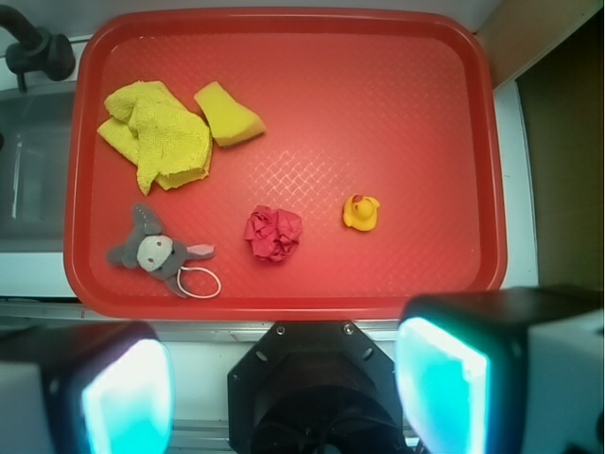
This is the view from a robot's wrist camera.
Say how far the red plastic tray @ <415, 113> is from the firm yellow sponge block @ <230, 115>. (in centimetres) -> 18.1 centimetres.
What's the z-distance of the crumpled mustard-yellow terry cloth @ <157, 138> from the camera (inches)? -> 10.4 inches.
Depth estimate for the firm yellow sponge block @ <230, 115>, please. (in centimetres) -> 26.8 centimetres.
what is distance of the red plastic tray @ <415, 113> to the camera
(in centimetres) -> 30.3 centimetres.
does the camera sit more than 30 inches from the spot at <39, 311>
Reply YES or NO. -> NO.
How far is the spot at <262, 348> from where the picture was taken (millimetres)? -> 264 millimetres.
